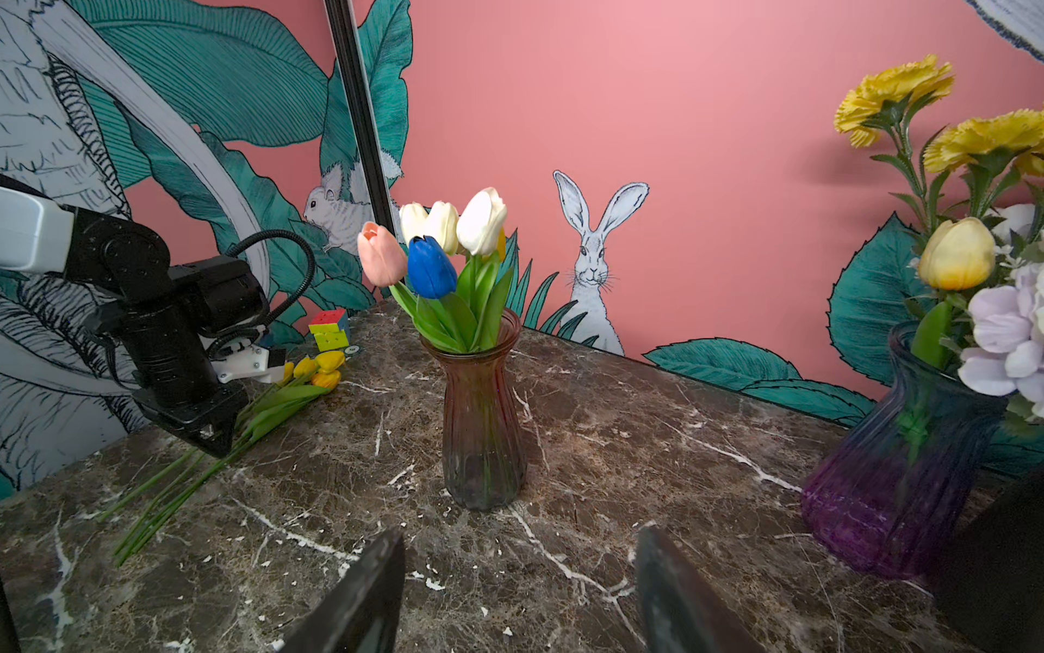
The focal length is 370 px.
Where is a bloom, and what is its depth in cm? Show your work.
Position in the image: (382, 257)
Opposite edges: (361, 265), (397, 242)
Size in the image = √((397 - 361)² + (265 - 242)²) = 43 px
Real size ≈ 3.2 cm
Distance from the camera = focal length · real size / size in the image = 370 · 3.2 / 43 = 27.5 cm
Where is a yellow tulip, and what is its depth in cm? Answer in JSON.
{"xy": [324, 379], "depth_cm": 61.2}
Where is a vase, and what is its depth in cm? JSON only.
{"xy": [886, 495], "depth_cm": 33.6}
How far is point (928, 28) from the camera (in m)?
0.373
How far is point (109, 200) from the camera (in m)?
0.520
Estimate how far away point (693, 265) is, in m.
0.585
